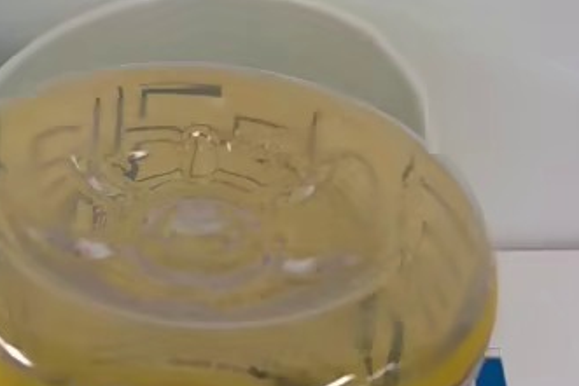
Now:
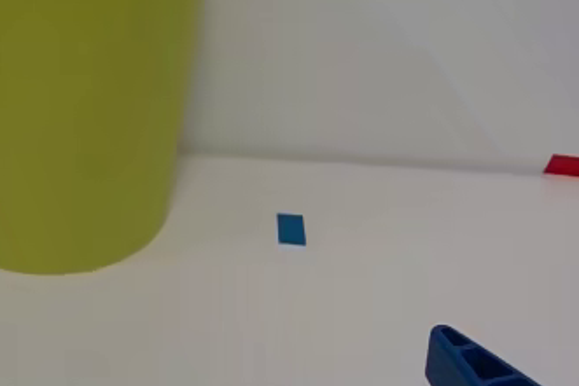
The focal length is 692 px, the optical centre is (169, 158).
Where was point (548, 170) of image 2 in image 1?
out of view
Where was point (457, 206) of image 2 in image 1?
out of view
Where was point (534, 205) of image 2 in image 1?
out of view
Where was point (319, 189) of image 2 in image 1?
[519, 305]
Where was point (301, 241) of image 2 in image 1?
out of view
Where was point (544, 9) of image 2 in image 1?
out of view
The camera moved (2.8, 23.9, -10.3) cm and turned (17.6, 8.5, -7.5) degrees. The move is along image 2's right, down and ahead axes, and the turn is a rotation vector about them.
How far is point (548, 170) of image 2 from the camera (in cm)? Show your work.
Same point in image 1: out of view, so can't triangulate
Estimated depth ≈ 56.8 cm
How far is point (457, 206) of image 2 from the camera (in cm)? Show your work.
Same point in image 1: out of view, so can't triangulate
Estimated depth ≈ 52.2 cm
